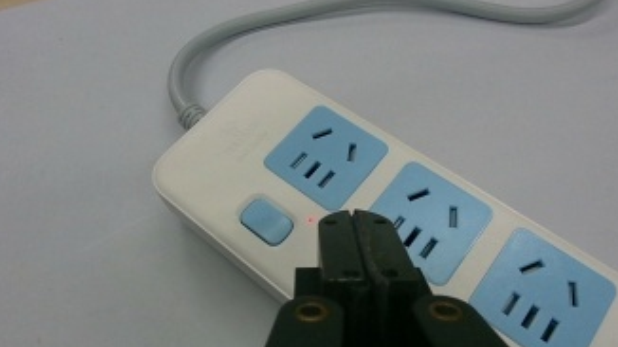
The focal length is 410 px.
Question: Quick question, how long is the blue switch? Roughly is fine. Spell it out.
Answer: Two centimetres

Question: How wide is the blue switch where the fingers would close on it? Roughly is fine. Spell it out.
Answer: One centimetre

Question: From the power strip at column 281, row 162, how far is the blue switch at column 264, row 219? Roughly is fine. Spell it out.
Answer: Two centimetres

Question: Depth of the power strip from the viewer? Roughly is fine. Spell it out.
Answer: Fifteen centimetres

